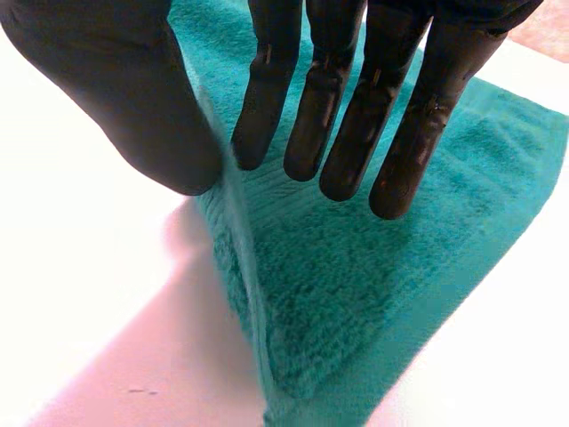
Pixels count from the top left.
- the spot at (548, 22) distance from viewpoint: 56.6 cm
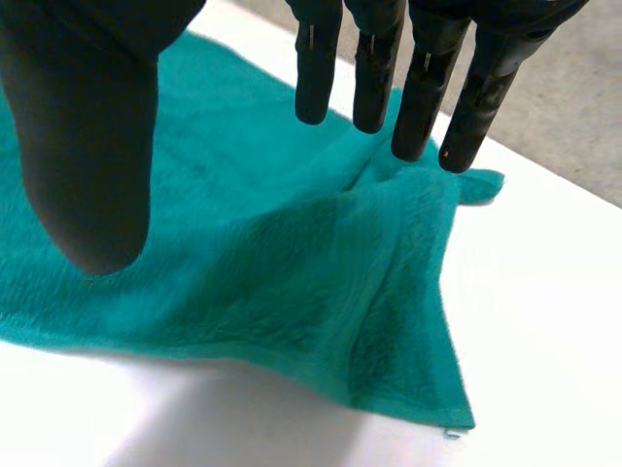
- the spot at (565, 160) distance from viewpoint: 57.6 cm
